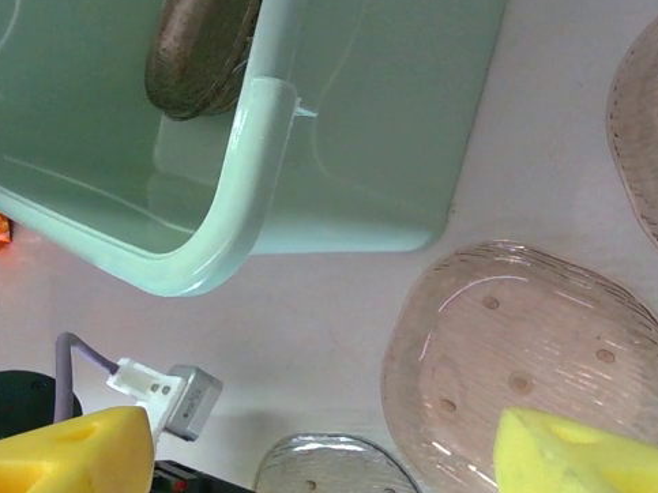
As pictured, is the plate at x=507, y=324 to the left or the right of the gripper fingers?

right

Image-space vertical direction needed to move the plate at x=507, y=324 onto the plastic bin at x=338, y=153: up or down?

up

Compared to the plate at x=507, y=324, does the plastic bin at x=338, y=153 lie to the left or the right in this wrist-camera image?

left

